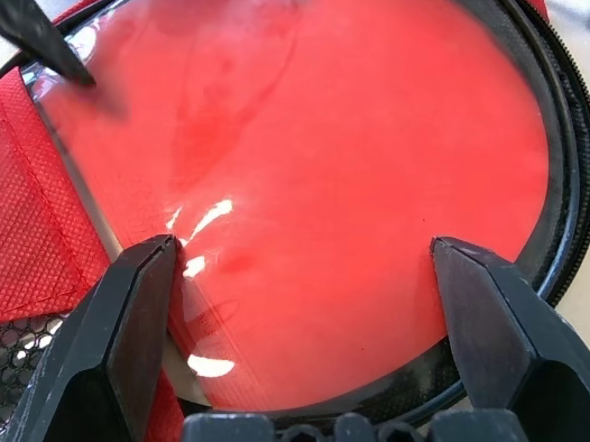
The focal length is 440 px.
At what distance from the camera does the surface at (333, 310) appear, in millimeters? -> Approximately 113 mm.
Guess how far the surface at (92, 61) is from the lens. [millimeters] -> The surface at (92, 61) sits about 134 mm away.
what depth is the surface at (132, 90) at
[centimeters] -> The depth is 13.1 cm.
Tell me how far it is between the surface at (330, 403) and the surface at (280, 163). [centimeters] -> About 6.5 cm, straight-line.
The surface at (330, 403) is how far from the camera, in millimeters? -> The surface at (330, 403) sits about 105 mm away.
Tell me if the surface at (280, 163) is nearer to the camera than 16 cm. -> Yes.
